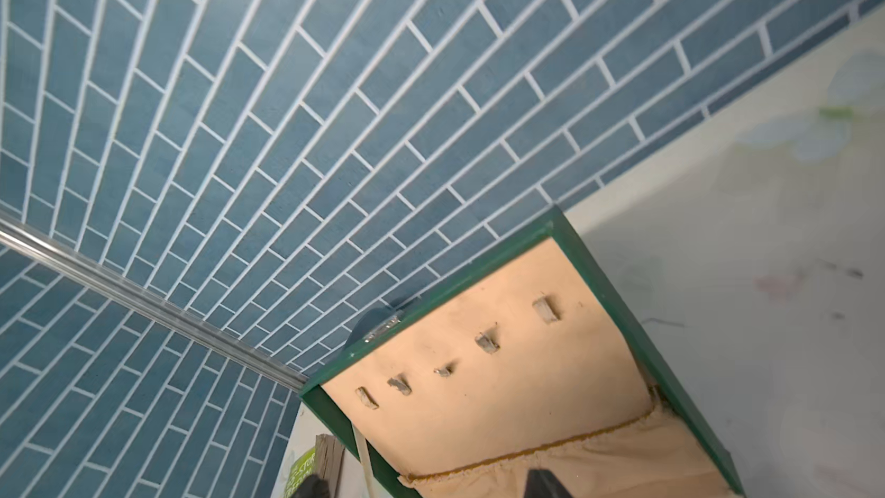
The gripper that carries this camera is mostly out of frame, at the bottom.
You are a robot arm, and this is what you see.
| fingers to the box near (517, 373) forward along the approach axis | 12 cm |
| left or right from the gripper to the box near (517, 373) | right |
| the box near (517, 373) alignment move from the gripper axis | right by 6 cm and down by 6 cm |
